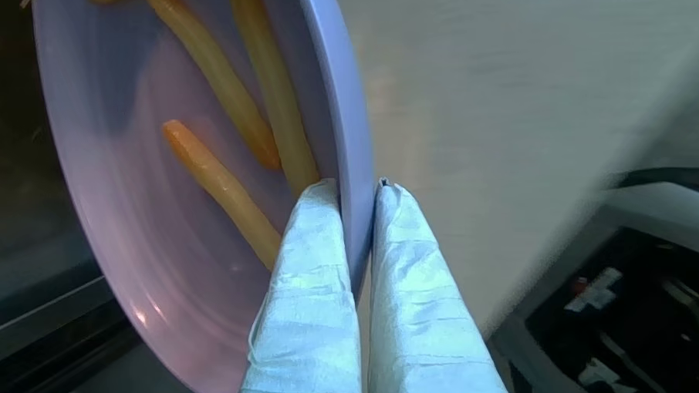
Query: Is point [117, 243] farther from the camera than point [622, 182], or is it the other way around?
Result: point [622, 182]
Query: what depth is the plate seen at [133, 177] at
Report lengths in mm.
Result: 211
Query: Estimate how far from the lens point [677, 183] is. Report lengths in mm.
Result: 261
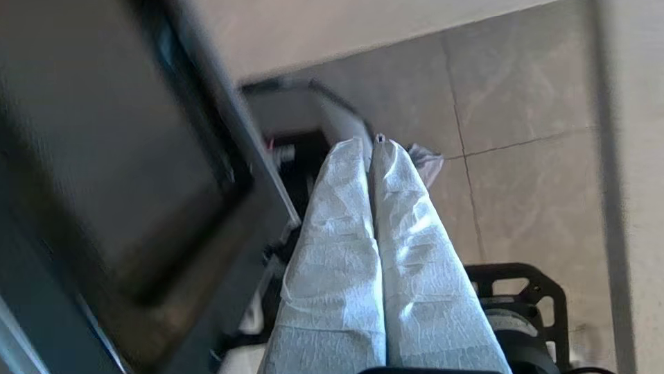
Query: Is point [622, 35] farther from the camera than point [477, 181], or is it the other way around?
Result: point [477, 181]
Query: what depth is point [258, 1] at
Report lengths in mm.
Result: 339
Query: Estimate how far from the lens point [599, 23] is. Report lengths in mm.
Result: 338
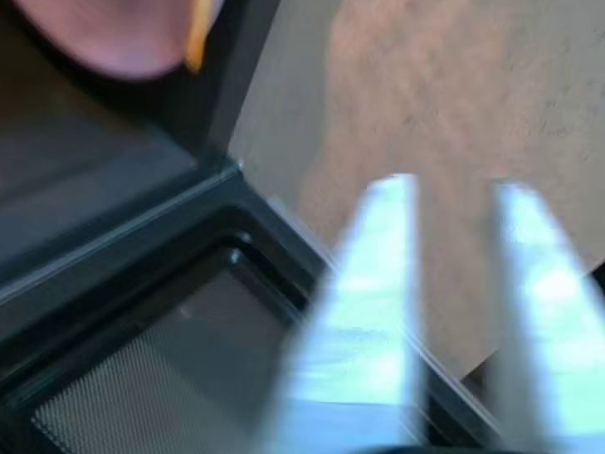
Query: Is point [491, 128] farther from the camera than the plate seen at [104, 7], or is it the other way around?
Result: plate seen at [104, 7]
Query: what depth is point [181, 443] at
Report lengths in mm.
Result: 316
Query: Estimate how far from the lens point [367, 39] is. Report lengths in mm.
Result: 321
